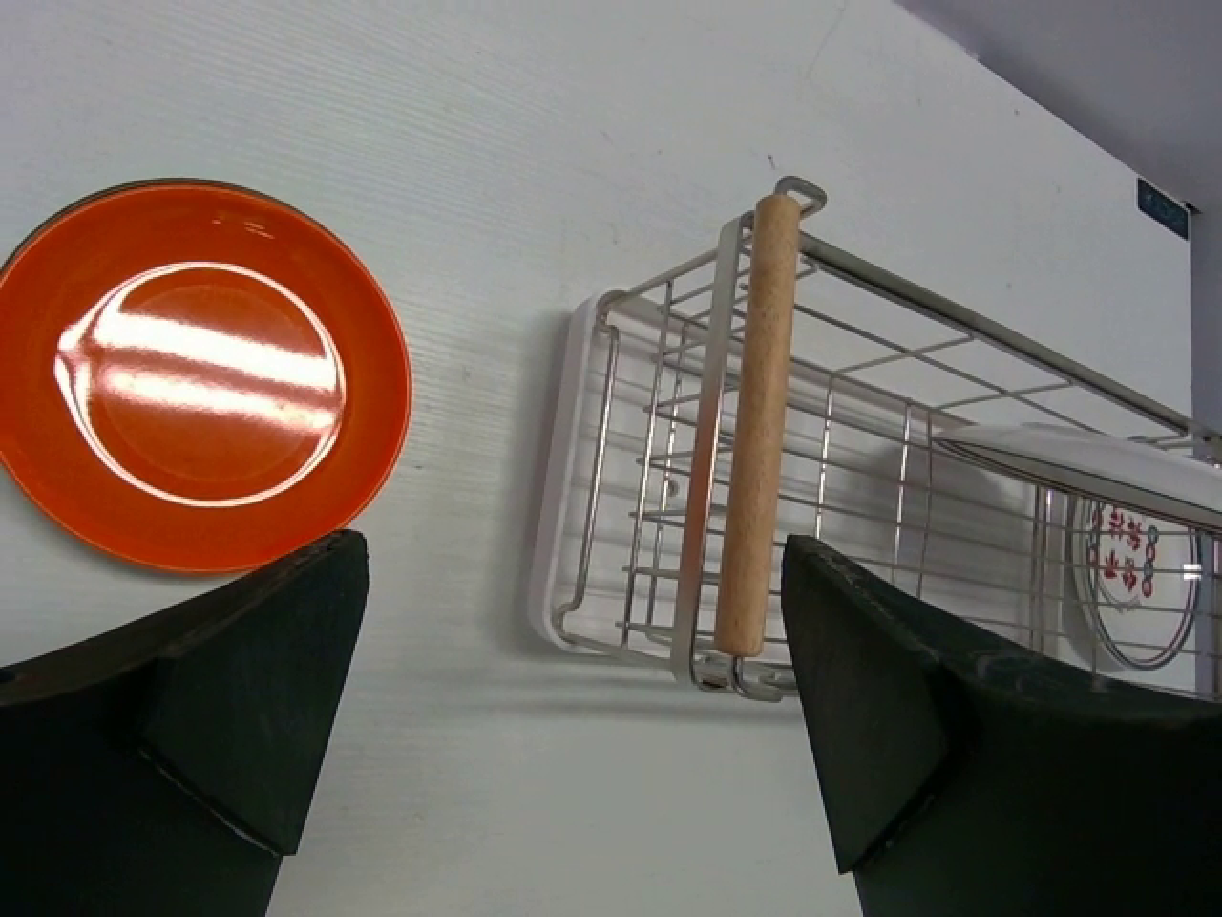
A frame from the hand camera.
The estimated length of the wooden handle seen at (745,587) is one hundred forty-three millimetres.
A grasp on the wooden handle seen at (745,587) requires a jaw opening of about fifteen millimetres.
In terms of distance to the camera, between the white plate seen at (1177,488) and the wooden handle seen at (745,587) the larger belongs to the white plate.
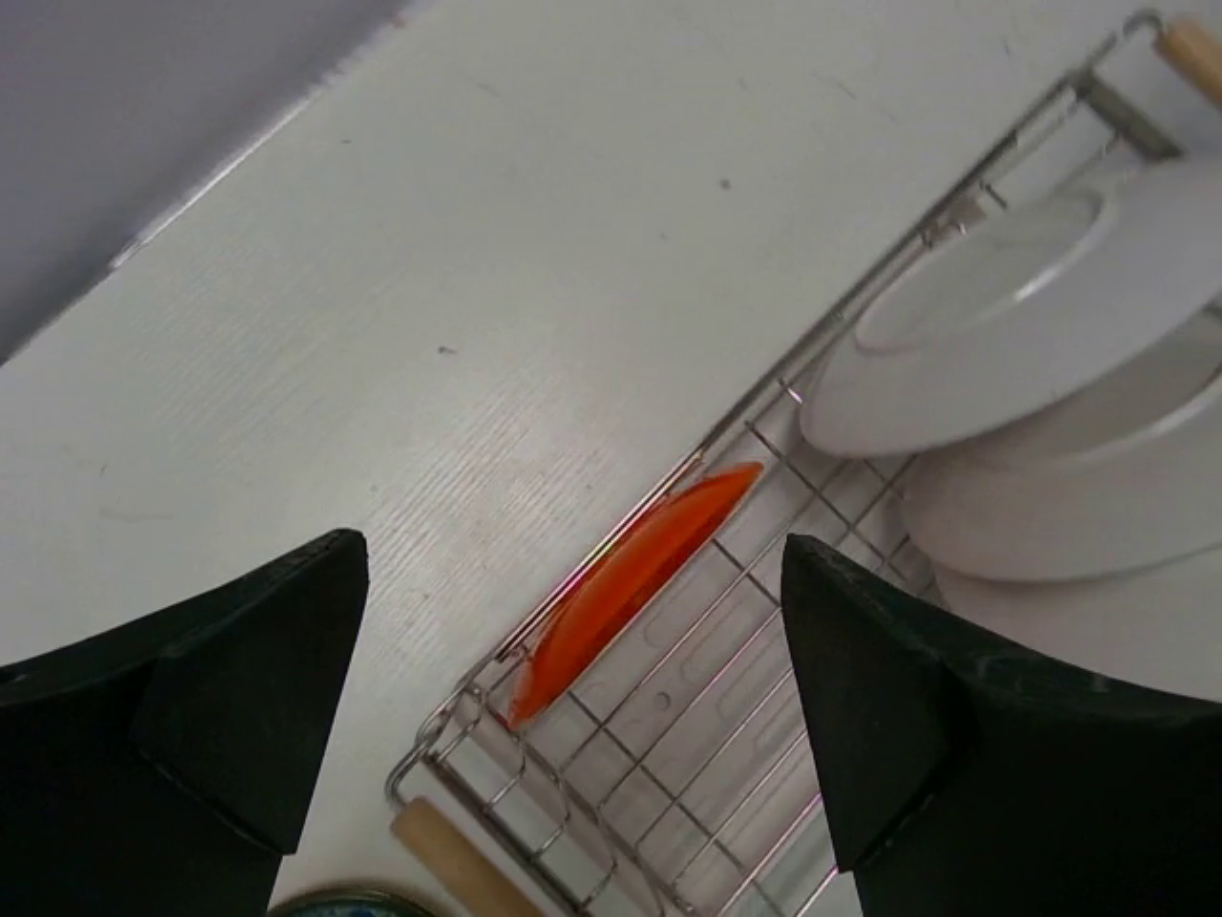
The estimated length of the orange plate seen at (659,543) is one hundred eighteen millimetres.
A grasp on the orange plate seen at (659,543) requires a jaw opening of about twenty-two millimetres.
